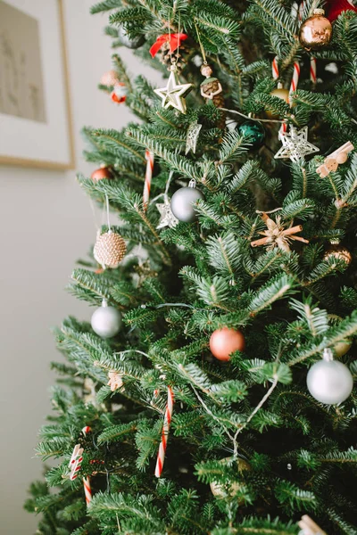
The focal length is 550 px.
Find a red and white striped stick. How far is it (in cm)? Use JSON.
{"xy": [164, 432], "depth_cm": 77.2}
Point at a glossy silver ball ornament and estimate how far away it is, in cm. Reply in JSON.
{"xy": [329, 380], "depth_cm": 65.7}
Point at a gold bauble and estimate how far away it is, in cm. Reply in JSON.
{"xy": [235, 484], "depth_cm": 69.7}
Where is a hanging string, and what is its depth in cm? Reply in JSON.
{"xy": [201, 45], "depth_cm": 83.0}
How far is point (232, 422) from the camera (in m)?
0.691
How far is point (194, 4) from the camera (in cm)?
78.8
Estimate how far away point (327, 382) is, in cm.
65.8
